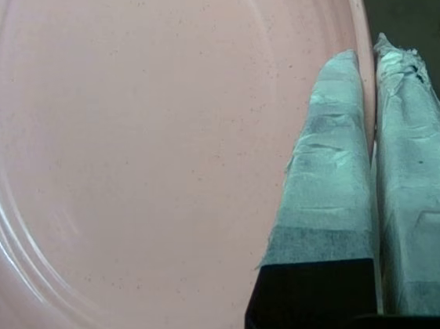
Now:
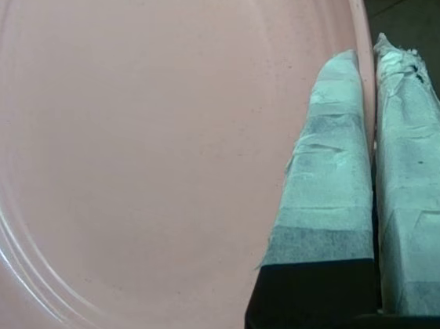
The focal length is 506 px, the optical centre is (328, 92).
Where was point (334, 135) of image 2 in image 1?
moved
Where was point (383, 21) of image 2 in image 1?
out of view
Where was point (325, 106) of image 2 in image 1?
moved
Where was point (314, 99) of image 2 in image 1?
moved
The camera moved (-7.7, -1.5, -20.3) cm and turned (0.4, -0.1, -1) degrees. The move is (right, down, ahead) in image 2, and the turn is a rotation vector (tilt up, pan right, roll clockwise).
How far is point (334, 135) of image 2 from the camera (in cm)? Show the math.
In image 1: it moved, so can't triangulate
Depth ~ 11.3 cm
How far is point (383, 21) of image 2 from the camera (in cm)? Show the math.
In image 1: out of view, so can't triangulate
Depth ~ 104.3 cm
